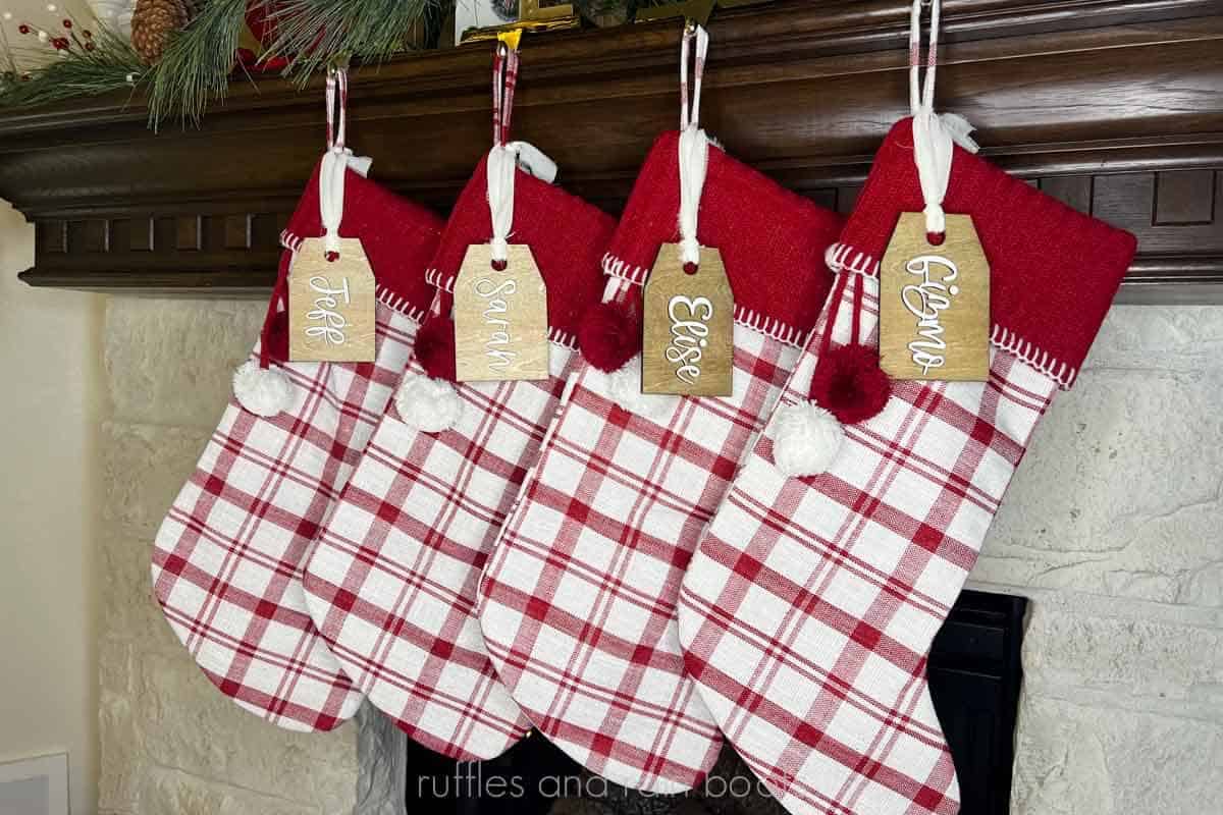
- camera to the white pom pom at pixel (806, 439) distance pls
I need it in centimetres. Digits only.
= 107.2
- Given the wooden name tag at pixel (935, 304) and the red and white plaid stocking at pixel (447, 492), return the one closer to the camera.
= wooden name tag
- If I drew a straight line from the red and white plaid stocking at pixel (447, 492) to the white pom pom at pixel (806, 439), how long would it be? I need it in centimetres. Digits only.
= 31.2
- What distance is the red pom pom at pixel (850, 384) from the camera at? I need it in centimetres. Digits only.
= 107.8
- Would you say the spot at (1117, 273) is behind the spot at (562, 109), depth-wise, from the camera's view? Answer yes or no.
= No.
- How much distance lies between the red pom pom at pixel (850, 384) and the wooden name tag at pixel (935, 304), point to point? I need it in centimetres. Digits only.
= 7.6
